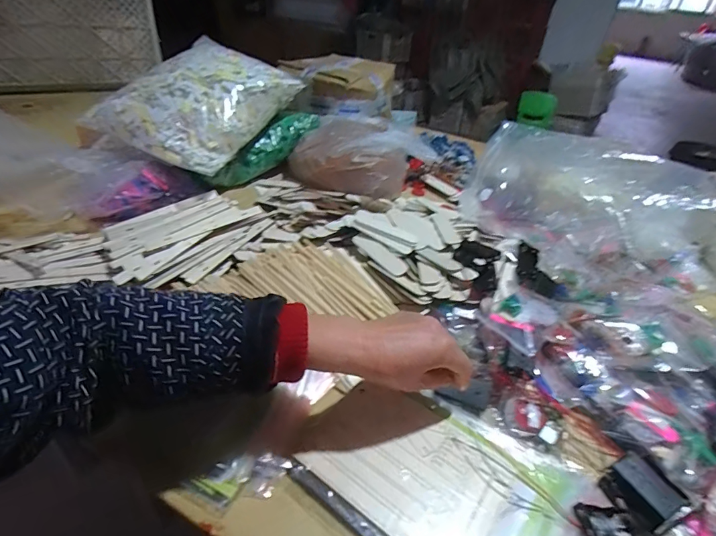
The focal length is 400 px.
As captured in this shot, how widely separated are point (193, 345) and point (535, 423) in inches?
13.93

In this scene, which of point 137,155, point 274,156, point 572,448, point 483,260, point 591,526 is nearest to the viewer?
point 591,526

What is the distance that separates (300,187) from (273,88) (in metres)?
0.205

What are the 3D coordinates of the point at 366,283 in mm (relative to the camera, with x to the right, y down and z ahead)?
(12, 21, 572)

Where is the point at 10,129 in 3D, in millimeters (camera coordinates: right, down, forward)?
(-478, -190, 555)

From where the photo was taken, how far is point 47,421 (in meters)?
0.272

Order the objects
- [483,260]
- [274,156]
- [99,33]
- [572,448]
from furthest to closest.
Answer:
[99,33]
[274,156]
[483,260]
[572,448]

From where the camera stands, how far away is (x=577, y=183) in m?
0.724

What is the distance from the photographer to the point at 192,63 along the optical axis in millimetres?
760

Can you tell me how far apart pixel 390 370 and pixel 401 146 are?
618mm

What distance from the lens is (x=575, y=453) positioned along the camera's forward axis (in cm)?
42.7

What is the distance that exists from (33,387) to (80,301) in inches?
2.69

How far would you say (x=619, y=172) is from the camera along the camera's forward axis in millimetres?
707

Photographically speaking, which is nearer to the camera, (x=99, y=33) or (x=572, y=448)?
(x=572, y=448)

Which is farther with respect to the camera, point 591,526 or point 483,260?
point 483,260

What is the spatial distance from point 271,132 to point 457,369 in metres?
0.675

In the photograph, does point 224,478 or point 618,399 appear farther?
point 618,399

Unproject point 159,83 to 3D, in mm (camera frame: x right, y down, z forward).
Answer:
(-354, -330, 721)

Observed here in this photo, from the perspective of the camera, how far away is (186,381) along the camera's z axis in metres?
0.315

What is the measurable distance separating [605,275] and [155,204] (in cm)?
75.5

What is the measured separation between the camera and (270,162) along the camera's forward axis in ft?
2.851

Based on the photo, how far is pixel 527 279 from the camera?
0.559 meters

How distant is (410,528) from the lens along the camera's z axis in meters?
0.339
